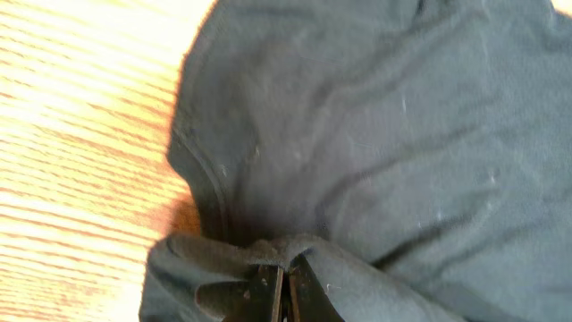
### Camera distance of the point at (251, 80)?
~17.8 centimetres

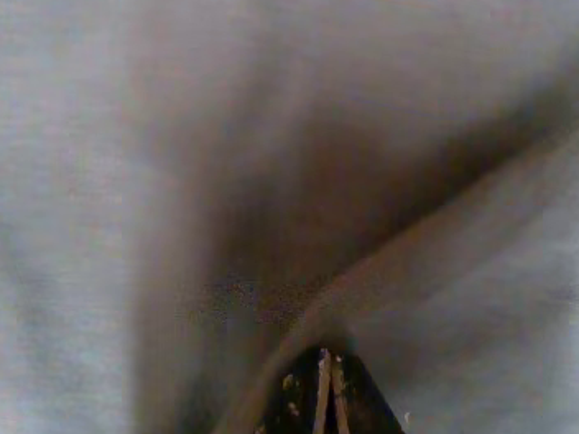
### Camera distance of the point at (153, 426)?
~12.8 centimetres

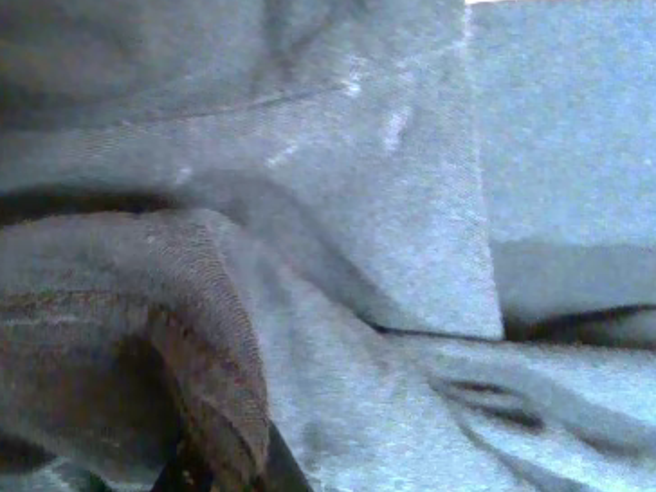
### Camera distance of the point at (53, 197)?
~11.1 centimetres

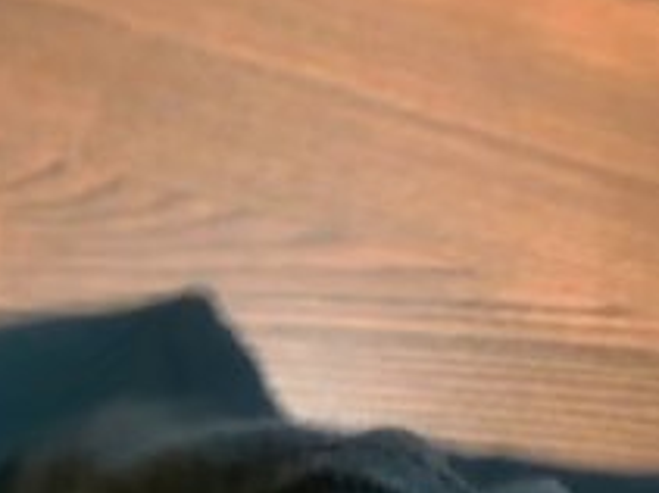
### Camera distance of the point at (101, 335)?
~49.0 centimetres

